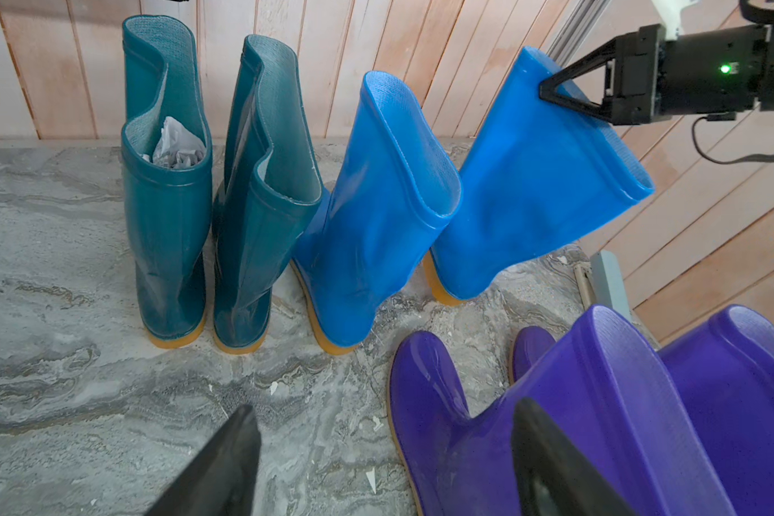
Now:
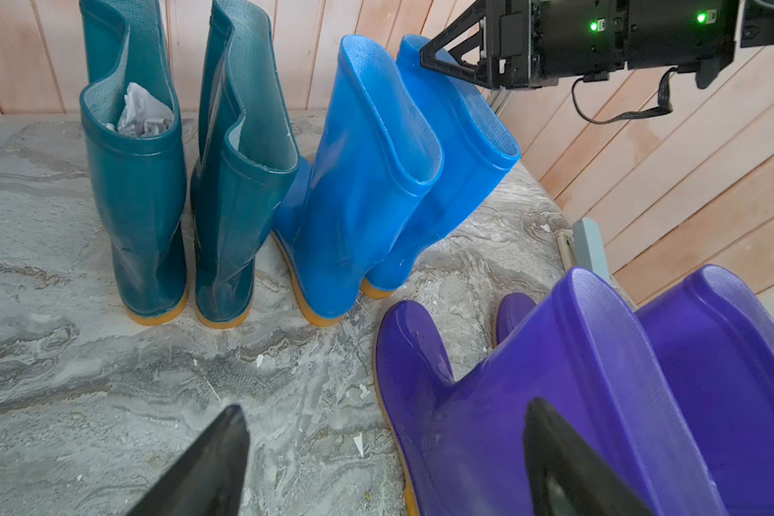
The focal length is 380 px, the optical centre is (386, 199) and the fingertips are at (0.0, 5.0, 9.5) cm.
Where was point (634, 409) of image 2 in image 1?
[659, 456]
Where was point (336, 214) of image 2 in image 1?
[355, 243]
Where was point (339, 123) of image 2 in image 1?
[359, 155]
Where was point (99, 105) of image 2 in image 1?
[137, 138]
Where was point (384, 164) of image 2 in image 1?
[405, 196]
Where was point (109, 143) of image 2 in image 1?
[145, 173]
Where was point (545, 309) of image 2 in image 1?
[566, 347]
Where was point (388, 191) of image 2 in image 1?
[408, 223]
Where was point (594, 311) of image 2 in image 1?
[616, 351]
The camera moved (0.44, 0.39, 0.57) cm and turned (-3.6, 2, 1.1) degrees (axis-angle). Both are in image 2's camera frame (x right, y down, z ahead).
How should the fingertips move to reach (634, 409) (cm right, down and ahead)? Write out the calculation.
Same point in image 1: (659, 456)
Lens distortion: small
Without the rotation = (659, 456) rotated by (3.6, -2, -1.1) degrees = (634, 412)
Parallax in y = 412 - 409 = 3 px, too small to triangulate
Depth by eye ≈ 19.6 cm
Right of the camera ≈ 12.8 cm
Down from the camera ≈ 10.1 cm
Offset = (right, down, depth) - fingertips = (12.8, 10.1, 19.6) - (0.0, 5.0, 9.5) = (12.8, 5.1, 10.1) cm
Between the fingers? no
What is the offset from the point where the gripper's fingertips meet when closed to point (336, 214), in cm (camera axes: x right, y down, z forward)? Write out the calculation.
Same point in image 1: (355, 243)
Lens distortion: small
Without the rotation = (355, 243) rotated by (3.6, -2, -1.1) degrees = (342, 220)
Parallax in x = 342 - 336 = 6 px, too small to triangulate
Depth by eye ≈ 34.1 cm
Right of the camera ≈ -4.4 cm
Down from the camera ≈ 1.2 cm
Offset = (right, down, depth) - fingertips = (-4.4, 1.2, 34.1) - (0.0, 5.0, 9.5) = (-4.4, -3.8, 24.6) cm
Between the fingers? no
